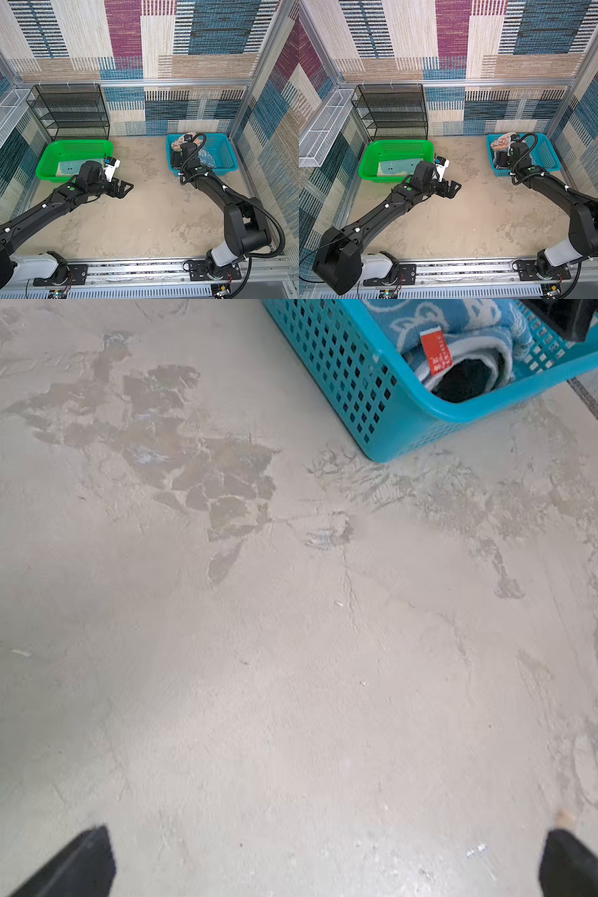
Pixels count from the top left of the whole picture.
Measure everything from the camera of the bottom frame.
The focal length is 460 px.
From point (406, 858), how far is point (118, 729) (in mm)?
179

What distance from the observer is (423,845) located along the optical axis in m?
0.29

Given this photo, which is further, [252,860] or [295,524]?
[295,524]

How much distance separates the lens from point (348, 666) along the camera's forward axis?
31.3cm

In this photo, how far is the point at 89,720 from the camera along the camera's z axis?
0.25 metres

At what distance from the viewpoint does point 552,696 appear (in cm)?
36.3

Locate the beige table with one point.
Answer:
[195, 647]

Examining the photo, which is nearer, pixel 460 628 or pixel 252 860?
pixel 252 860

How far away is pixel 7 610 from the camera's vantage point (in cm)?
25.8

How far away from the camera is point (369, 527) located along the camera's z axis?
36.0cm

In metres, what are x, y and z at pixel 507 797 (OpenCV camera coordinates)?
(0.143, 0.126, 0.319)

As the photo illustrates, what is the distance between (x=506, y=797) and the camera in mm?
319

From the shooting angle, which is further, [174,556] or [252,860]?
[174,556]

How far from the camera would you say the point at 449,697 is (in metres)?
0.33

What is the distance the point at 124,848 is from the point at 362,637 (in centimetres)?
17.6

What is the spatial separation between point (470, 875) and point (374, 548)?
0.21 m

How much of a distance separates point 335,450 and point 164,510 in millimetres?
151

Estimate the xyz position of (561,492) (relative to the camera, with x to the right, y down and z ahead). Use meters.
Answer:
(0.281, -0.106, 0.463)
